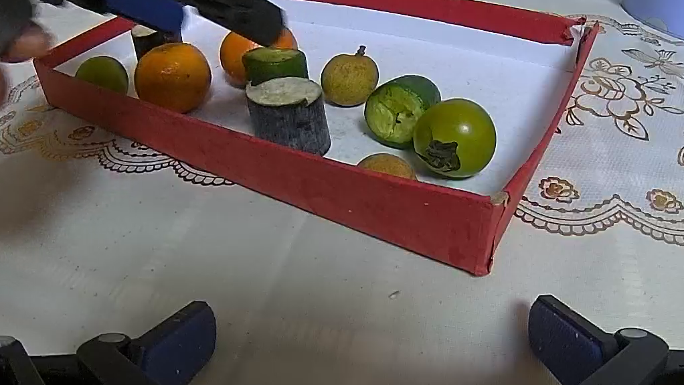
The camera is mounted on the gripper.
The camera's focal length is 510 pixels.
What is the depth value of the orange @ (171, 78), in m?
I'd estimate 0.247 m.
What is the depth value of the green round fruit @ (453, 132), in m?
I'd estimate 0.196 m.
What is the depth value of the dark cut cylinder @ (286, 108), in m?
I'd estimate 0.208 m.
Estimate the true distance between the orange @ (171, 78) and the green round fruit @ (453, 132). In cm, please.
It comes to 15.2 cm.
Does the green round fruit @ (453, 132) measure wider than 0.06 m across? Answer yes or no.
No.
